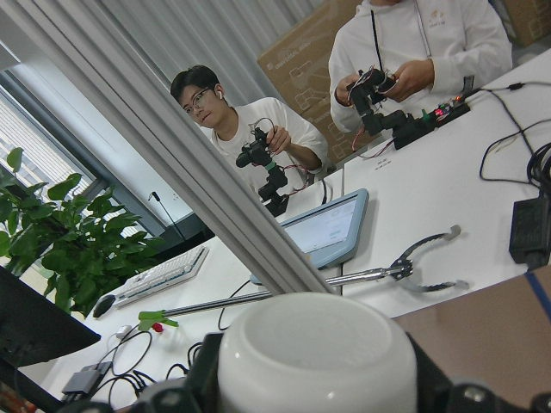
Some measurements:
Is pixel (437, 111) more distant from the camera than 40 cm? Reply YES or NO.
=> YES
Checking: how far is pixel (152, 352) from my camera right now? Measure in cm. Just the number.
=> 106.3
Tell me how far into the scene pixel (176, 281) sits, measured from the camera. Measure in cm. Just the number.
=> 129.5
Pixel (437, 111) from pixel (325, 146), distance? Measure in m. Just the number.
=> 0.628
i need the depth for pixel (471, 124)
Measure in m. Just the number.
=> 0.925
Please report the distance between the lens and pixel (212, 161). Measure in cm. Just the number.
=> 42.2
